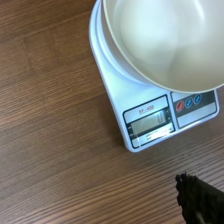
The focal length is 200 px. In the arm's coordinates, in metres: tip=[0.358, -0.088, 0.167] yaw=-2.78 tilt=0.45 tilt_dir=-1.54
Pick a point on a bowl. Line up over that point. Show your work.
Bowl: at (181, 43)
Where the gripper would land: (67, 133)
Error right in the picture ≈ 0.141 m
Error up in the picture ≈ 0.116 m
Picture right, in the arm's axes = (cos(yaw), sin(yaw)) = (cos(-2.78), sin(-2.78)) = (-0.935, -0.354)
Picture up, in the arm's axes = (-sin(yaw), cos(yaw)) = (0.354, -0.935)
Move = error right * picture right + error up * picture up = 0.141 * (-0.935, -0.354) + 0.116 * (0.354, -0.935) = (-0.091, -0.158) m
Goal = tip + move = (0.358, -0.088) + (-0.091, -0.158) = (0.267, -0.246) m
Distance to move = sqrt((-0.091)^2 + (-0.158)^2) = 0.182 m
Lined up to begin with (within 0.02 m)? 0.182 >= 0.02, so no
